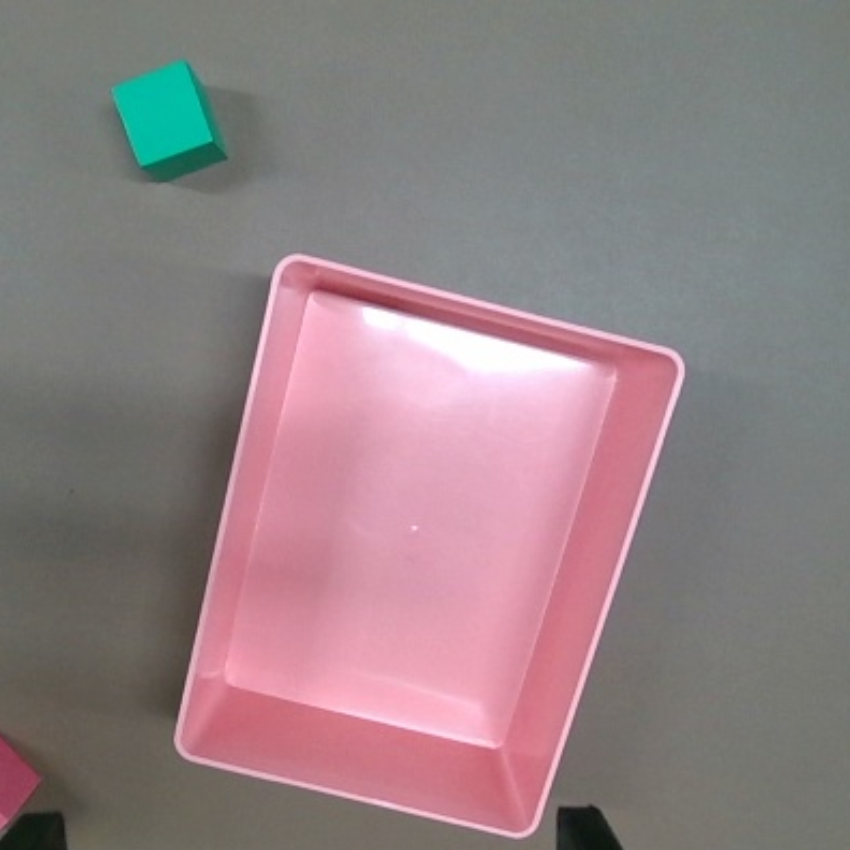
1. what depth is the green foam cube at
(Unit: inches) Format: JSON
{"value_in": 19.5}
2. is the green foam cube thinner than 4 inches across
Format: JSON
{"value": true}
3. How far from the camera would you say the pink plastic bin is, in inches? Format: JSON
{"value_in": 20.7}
